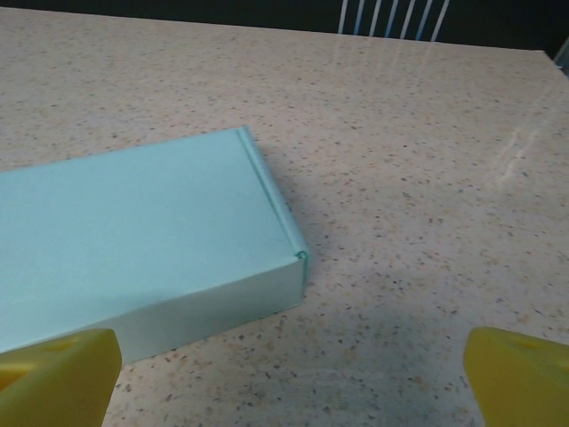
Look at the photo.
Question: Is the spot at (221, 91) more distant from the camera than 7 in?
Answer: yes

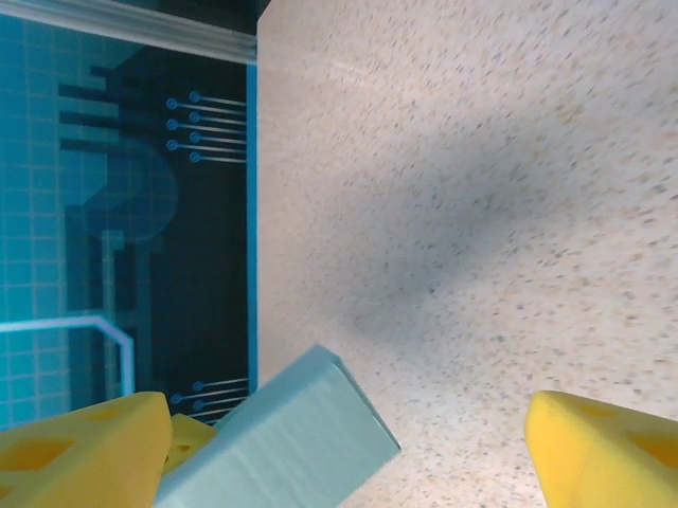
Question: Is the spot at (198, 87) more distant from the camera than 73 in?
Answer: no

